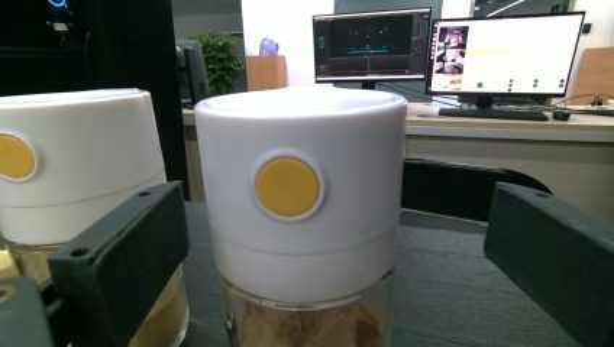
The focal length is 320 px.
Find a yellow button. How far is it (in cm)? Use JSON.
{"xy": [287, 180], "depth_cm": 6.8}
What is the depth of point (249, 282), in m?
0.081
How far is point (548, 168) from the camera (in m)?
1.277
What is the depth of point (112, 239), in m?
0.063
